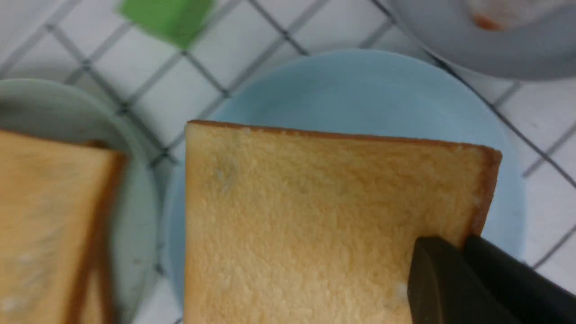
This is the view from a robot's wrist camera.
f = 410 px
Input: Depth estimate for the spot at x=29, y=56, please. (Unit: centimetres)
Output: 27.6 centimetres.
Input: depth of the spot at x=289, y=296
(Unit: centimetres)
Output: 13.5 centimetres.
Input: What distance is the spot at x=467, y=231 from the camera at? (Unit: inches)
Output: 4.5 inches.
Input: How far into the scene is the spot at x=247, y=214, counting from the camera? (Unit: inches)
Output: 5.4 inches.
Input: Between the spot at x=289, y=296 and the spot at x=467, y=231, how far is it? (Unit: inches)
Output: 2.3 inches.
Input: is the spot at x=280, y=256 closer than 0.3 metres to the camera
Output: Yes.
